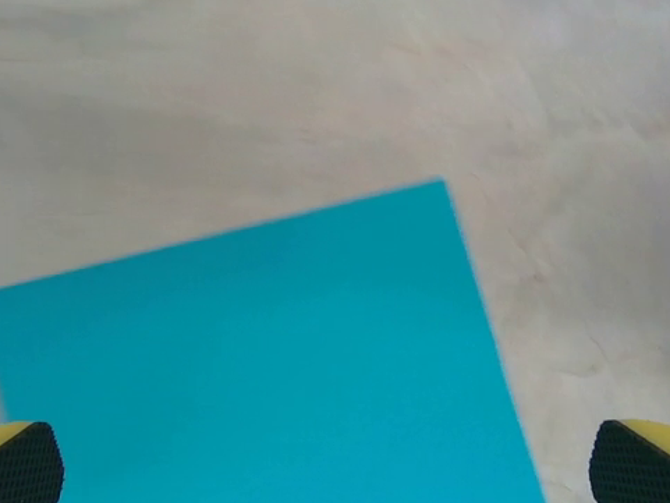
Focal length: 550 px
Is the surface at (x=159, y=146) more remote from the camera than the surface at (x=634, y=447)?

Yes

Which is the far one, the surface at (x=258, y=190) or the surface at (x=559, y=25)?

The surface at (x=559, y=25), it's more distant.

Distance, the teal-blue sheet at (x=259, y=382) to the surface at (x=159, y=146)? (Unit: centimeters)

It comes to 9.3 centimeters.

